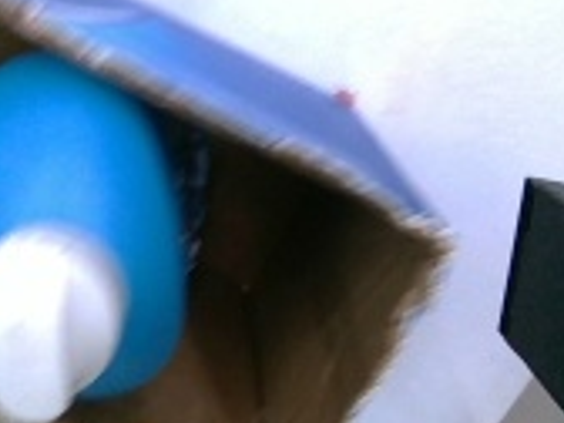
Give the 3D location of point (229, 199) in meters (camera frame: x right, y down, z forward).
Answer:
(-0.025, -0.005, 0.332)

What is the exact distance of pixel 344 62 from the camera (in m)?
0.320

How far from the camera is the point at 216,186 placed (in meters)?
0.329

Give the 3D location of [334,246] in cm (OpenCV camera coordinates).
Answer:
(1.7, 1.2, 25.5)

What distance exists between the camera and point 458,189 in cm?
34.1

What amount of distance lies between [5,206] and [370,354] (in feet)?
0.314

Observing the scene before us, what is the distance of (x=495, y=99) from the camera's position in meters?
0.330

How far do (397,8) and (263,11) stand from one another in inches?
2.20

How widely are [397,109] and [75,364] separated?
219 mm

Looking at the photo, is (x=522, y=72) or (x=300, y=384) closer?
(x=300, y=384)

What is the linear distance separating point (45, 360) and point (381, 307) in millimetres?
91

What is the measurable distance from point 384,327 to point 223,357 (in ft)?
0.341

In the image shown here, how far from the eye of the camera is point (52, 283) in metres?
0.138

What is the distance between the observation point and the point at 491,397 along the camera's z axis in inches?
14.83

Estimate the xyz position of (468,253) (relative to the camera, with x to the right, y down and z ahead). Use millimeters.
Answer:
(83, 19, 351)

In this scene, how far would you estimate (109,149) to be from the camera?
0.166 meters

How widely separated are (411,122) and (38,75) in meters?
0.196

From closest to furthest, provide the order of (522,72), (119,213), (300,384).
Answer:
(119,213) < (300,384) < (522,72)

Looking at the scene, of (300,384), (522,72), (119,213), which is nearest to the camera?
(119,213)

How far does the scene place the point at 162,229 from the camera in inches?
6.91

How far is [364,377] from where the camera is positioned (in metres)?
0.185

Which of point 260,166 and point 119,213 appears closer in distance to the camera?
point 119,213

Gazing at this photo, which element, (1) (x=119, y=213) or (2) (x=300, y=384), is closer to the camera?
(1) (x=119, y=213)
